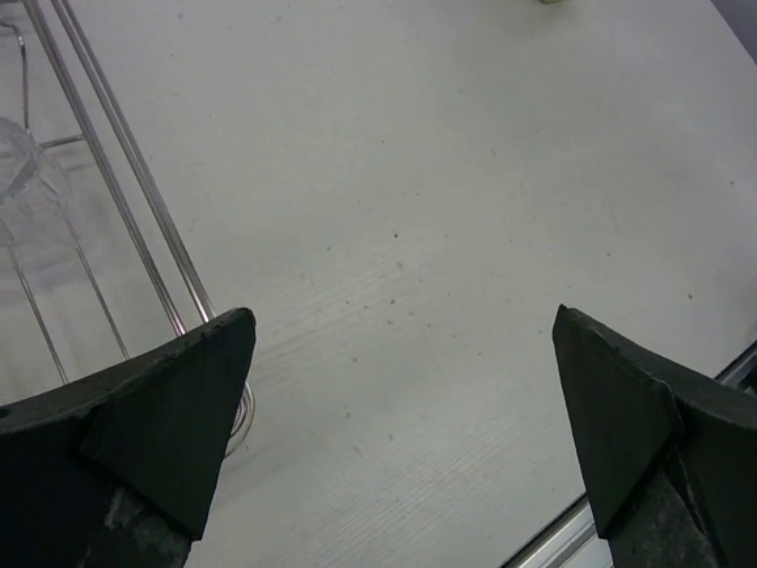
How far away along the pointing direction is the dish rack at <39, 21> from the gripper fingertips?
About 274 mm
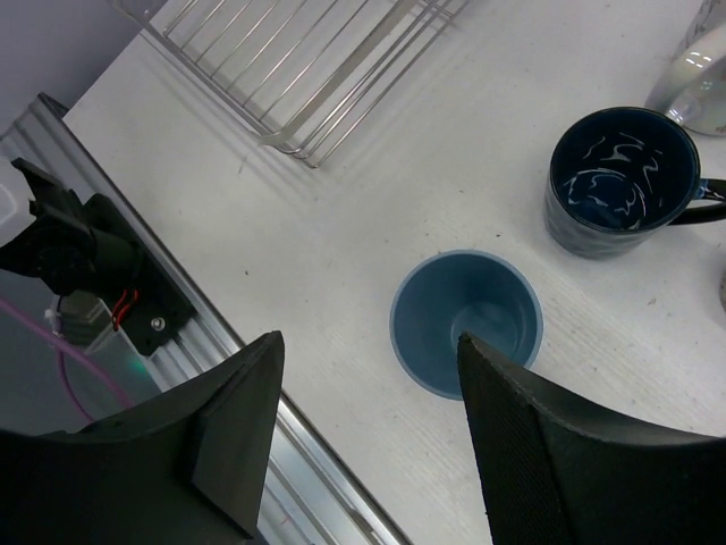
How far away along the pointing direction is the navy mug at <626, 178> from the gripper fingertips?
About 202 mm
